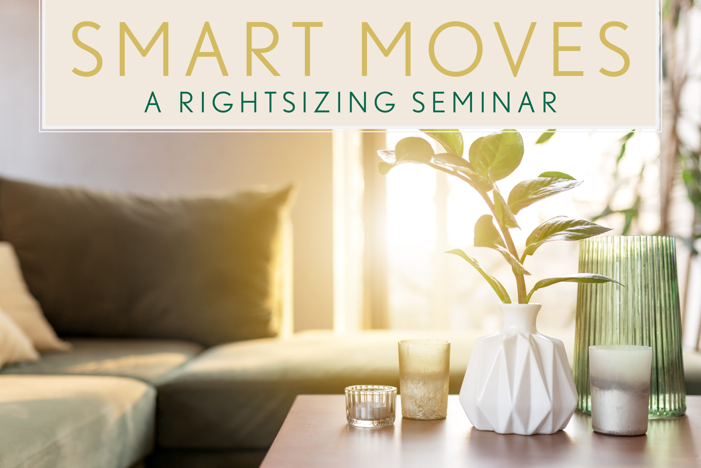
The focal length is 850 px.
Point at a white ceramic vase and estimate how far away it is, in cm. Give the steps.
Pixel: (519, 378)
Endpoints: (514, 304), (523, 434)
Span in pixels = sqrt((523 - 514)**2 + (434 - 304)**2) = 130 px
Actual span ~ 14.6 cm
Depth = focal length * actual span / span in pixels = 850 * 14.6 / 130 = 95.5 cm
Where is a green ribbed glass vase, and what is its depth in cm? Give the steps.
Pixel: (633, 313)
Endpoints: (617, 236), (652, 418)
Span in pixels = sqrt((652 - 617)**2 + (418 - 236)**2) = 185 px
Actual span ~ 22.2 cm
Depth = focal length * actual span / span in pixels = 850 * 22.2 / 185 = 102.0 cm
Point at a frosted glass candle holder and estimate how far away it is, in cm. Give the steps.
Pixel: (620, 389)
Endpoints: (620, 344), (620, 435)
Span in pixels = 435 - 344 = 91 px
Actual span ~ 9.9 cm
Depth = focal length * actual span / span in pixels = 850 * 9.9 / 91 = 92.5 cm
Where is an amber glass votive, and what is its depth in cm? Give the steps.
Pixel: (424, 378)
Endpoints: (424, 339), (424, 419)
Span in pixels = 419 - 339 = 80 px
Actual span ~ 9.4 cm
Depth = focal length * actual span / span in pixels = 850 * 9.4 / 80 = 99.9 cm
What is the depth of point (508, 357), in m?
0.952
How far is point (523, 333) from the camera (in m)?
0.968
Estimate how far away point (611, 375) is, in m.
0.938
